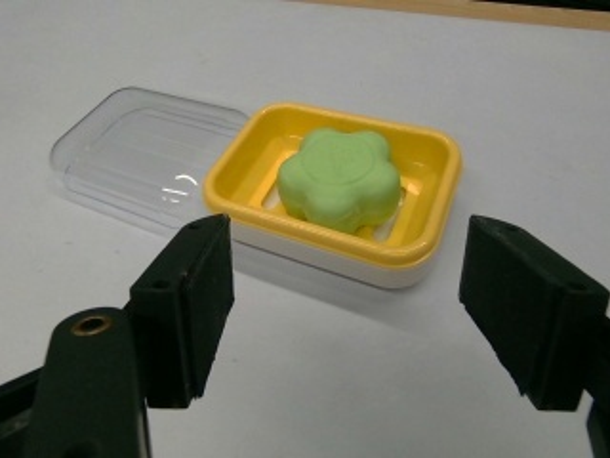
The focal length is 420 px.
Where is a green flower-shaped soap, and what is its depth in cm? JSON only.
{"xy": [342, 176], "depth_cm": 20.6}
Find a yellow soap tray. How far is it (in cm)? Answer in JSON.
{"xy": [237, 166], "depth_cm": 24.7}
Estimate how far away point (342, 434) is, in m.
0.180
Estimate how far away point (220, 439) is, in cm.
18.3
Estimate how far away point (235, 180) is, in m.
0.246
